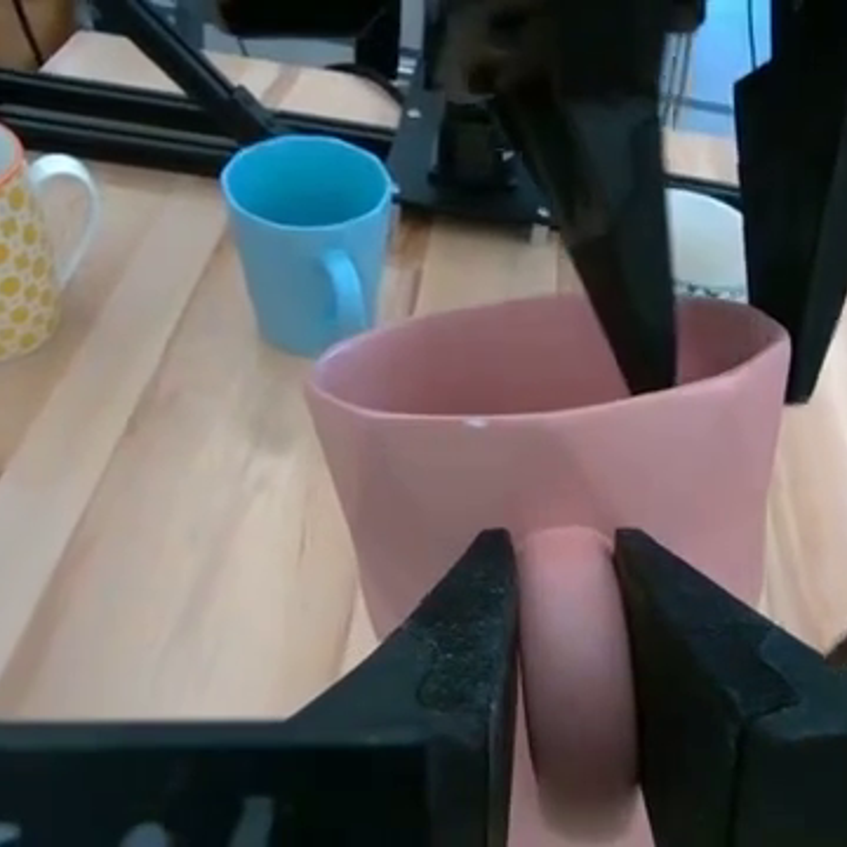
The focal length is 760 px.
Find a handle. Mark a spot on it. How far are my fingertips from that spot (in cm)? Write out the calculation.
Where the fingertips would meet: at (574, 555), depth ≈ 10.9 cm
Handle: at (575, 634), depth ≈ 9.0 cm
Forward = object depth - fingertip depth = 9.0 - 10.9 = -1.9 cm
Right of the fingertips ≈ -0.2 cm
Down from the fingertips ≈ 0.6 cm
Distance = √(forward² + right² + down²) = √((-1.9)² + (-0.2)² + 0.6²) = 2.0 cm
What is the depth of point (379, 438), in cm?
11.5
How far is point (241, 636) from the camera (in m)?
0.339
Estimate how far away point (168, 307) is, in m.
0.466
